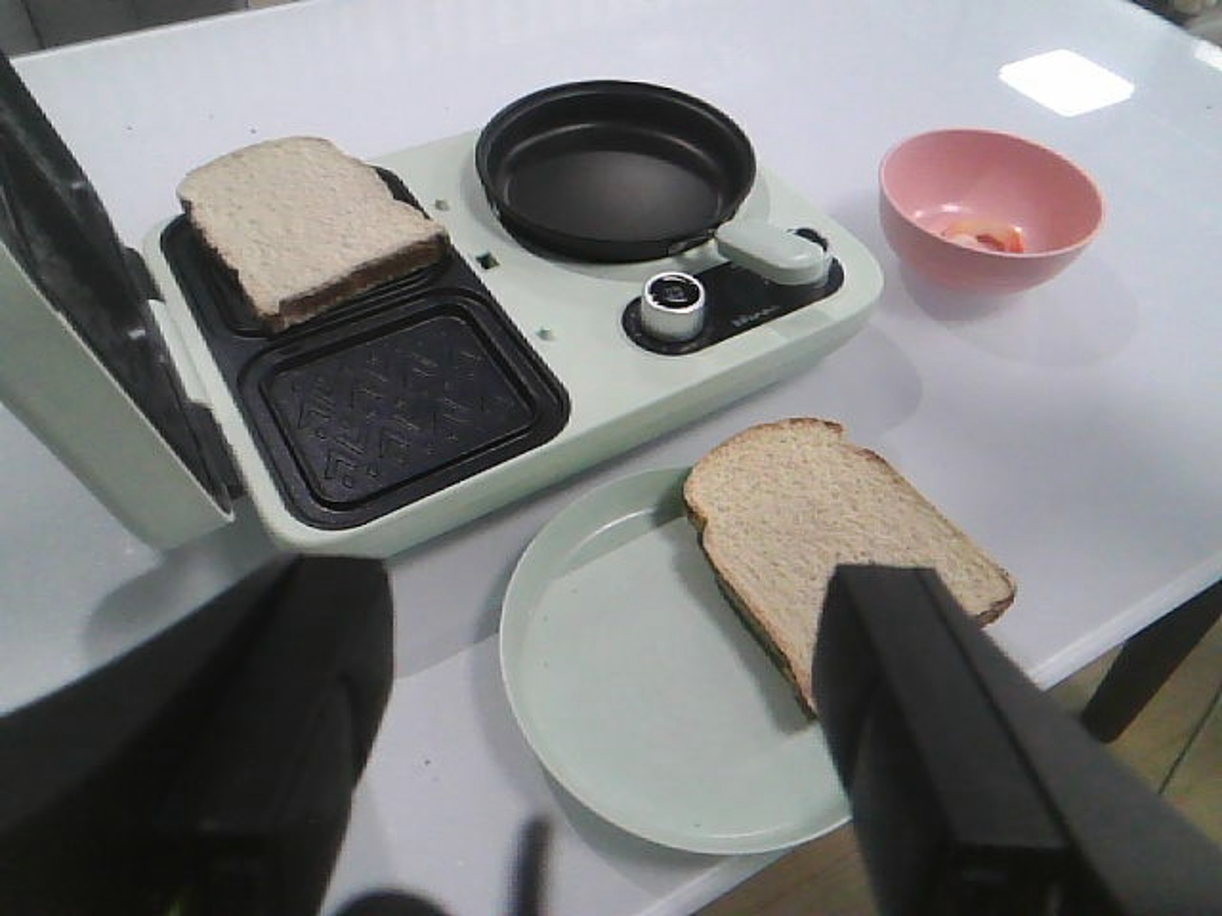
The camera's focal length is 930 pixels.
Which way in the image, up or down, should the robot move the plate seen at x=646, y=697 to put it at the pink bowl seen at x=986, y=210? up
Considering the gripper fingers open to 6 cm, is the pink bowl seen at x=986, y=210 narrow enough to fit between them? no
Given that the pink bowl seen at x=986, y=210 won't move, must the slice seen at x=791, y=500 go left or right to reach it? right
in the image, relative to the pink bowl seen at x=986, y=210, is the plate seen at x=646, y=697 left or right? left
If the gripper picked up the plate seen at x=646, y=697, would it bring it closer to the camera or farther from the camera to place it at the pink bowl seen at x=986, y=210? farther
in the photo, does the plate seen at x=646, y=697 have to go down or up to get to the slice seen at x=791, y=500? up
